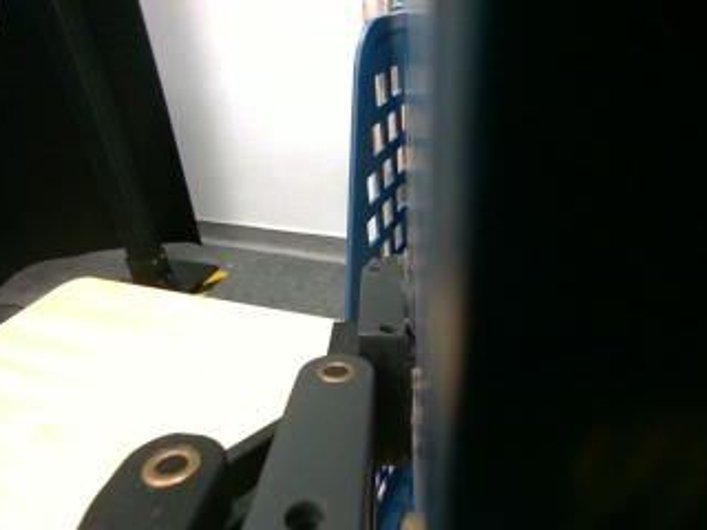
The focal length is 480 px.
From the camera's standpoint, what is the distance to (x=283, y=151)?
159.3 centimetres

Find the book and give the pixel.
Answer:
[606,266]

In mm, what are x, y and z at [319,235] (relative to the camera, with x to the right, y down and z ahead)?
(-118, -106, 1721)

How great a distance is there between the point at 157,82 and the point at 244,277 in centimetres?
64.8

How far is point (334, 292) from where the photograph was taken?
1.54 meters

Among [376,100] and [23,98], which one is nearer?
[376,100]

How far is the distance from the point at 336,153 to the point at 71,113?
0.76m

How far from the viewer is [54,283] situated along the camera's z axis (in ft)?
5.59

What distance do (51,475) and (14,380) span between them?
0.441 feet

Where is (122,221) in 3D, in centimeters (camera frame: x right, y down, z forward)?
(-71.4, -13.4, 154.1)

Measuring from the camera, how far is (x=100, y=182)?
148.4 centimetres

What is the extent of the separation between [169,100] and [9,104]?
1.447ft

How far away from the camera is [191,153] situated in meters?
1.73

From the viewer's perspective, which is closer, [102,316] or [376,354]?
[376,354]

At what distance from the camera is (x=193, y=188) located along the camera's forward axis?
1.82 metres

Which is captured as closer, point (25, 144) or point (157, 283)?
point (25, 144)

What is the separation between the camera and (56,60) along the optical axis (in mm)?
1300

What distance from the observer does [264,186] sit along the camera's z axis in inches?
66.99
